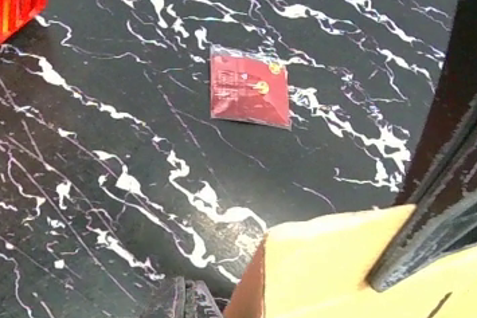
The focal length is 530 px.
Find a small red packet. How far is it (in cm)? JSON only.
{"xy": [249, 82], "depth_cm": 44.5}
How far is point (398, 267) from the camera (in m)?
0.196
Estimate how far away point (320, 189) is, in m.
0.436
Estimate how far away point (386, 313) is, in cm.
25.2
